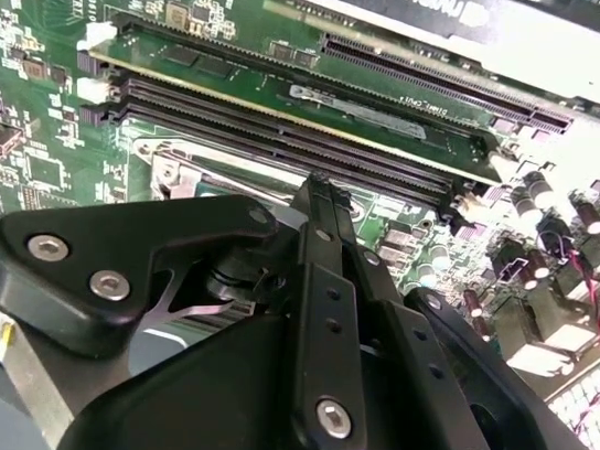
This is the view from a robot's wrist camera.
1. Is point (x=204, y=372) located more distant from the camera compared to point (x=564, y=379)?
No
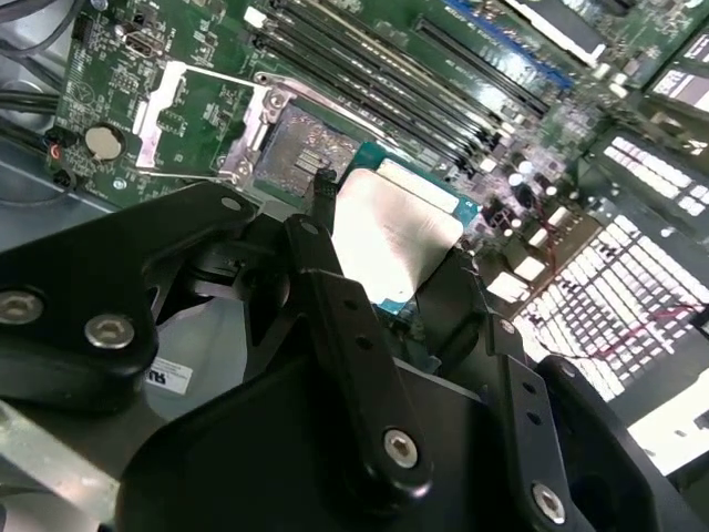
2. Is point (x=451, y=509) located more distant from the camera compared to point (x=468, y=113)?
No
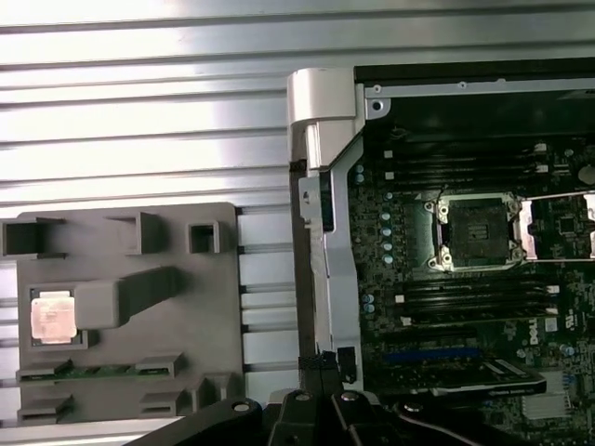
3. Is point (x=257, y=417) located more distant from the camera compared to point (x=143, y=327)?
No
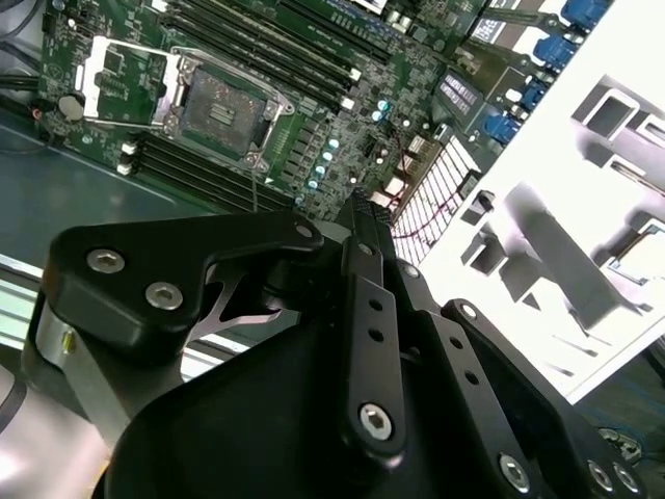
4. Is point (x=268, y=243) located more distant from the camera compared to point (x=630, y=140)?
No
